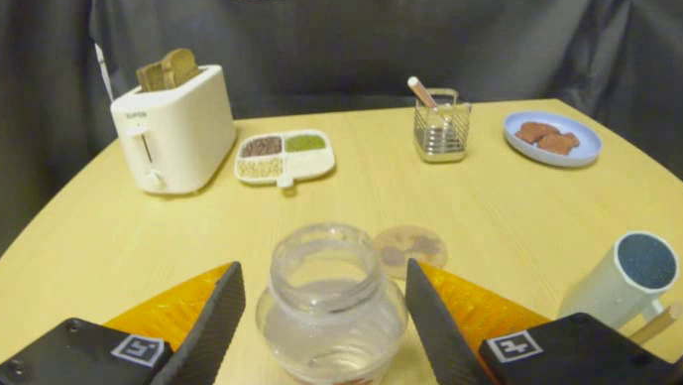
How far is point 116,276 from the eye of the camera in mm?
289

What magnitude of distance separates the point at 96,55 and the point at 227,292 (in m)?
0.767

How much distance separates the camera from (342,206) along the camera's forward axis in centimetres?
39.0

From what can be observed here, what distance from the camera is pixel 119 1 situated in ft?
1.577

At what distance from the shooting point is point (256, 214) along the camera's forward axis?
382 millimetres

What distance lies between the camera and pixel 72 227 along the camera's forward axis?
347 mm

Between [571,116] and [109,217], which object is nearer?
[109,217]

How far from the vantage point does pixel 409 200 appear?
0.393 meters

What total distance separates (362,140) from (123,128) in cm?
36.3

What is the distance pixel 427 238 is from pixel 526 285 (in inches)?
4.80

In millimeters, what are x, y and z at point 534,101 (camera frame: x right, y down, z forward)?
(475, -232, 662)

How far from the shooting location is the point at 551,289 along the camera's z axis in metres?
0.261

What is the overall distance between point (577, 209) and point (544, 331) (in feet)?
1.223

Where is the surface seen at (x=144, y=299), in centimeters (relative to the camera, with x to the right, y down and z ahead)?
(-19.5, 13.3, 27.0)

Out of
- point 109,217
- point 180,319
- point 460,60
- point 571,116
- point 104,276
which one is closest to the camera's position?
point 180,319

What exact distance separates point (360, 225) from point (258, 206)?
12.9 cm

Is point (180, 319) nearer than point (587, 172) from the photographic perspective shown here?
Yes

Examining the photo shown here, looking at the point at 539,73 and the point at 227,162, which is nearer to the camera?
the point at 227,162

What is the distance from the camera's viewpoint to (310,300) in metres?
0.113

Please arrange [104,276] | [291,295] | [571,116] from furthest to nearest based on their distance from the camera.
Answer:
[571,116]
[104,276]
[291,295]

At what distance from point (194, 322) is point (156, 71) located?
16.33 inches

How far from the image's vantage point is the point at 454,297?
0.114 m

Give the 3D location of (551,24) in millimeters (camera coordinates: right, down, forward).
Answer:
(569, -477, 614)
